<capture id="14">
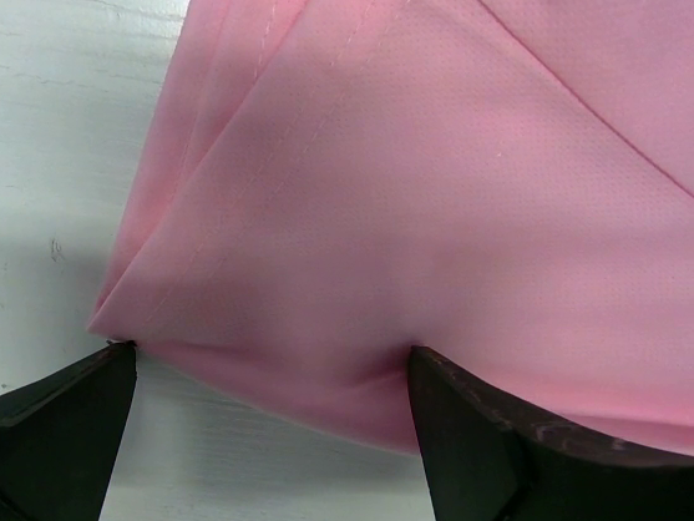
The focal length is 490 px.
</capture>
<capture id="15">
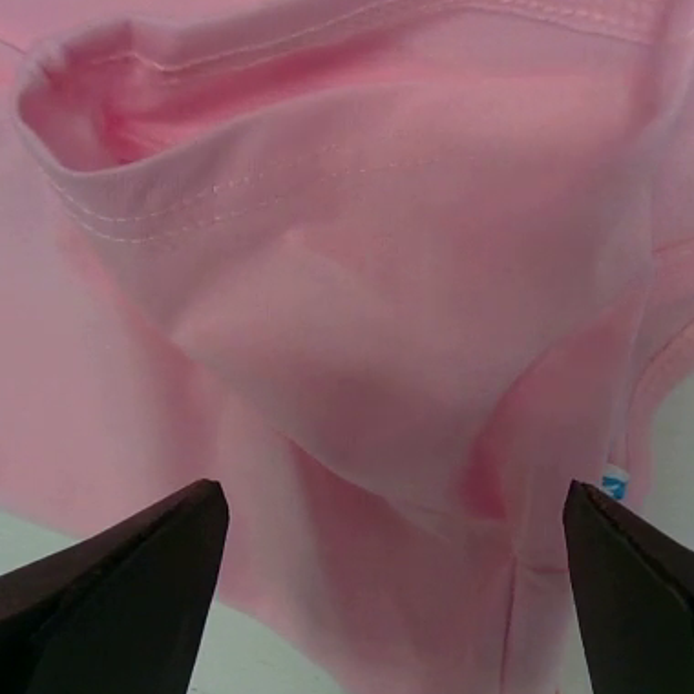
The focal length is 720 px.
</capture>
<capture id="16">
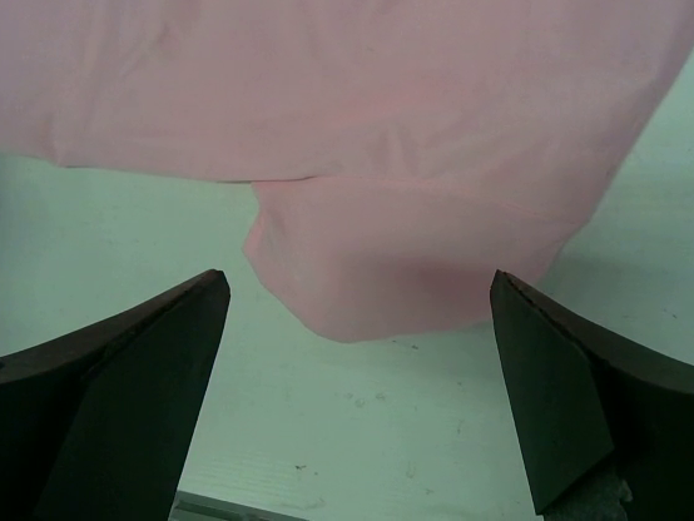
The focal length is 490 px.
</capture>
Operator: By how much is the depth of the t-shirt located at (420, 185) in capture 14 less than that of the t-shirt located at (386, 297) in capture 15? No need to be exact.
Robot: 41 mm
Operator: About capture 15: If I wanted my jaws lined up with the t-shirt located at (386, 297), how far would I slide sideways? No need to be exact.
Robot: 3 mm to the left
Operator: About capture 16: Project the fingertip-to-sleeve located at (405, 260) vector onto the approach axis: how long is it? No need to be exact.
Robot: 77 mm
